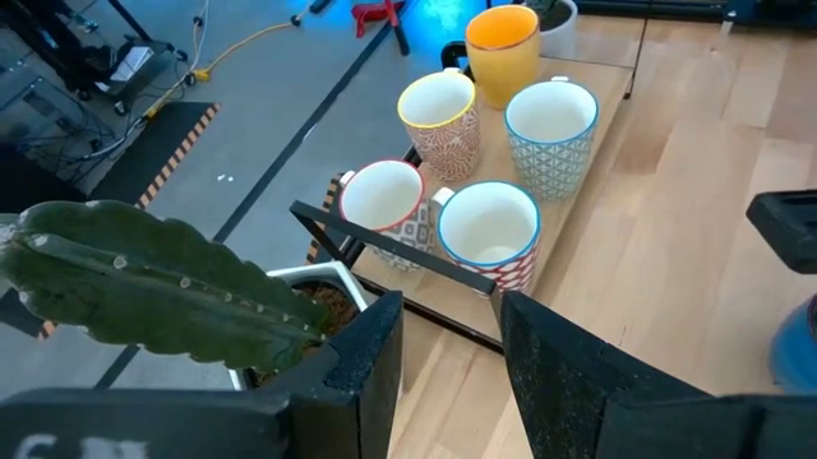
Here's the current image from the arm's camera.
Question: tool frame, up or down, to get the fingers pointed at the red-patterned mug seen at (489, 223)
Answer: down

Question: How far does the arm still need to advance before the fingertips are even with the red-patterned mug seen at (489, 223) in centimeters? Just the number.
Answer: 26.9

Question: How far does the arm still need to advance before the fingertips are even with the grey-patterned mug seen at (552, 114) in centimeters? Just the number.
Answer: 33.7

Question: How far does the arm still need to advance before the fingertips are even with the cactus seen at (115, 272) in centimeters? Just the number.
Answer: 7.4

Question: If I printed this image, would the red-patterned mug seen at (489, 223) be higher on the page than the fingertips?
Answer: yes

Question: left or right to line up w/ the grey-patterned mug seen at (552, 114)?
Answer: right

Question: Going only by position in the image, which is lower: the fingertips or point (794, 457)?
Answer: point (794, 457)

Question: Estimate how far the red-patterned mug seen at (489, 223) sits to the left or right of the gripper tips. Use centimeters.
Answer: 6.1 to the right

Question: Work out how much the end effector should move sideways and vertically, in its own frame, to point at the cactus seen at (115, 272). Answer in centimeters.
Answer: 14.7 to the left and 2.5 down

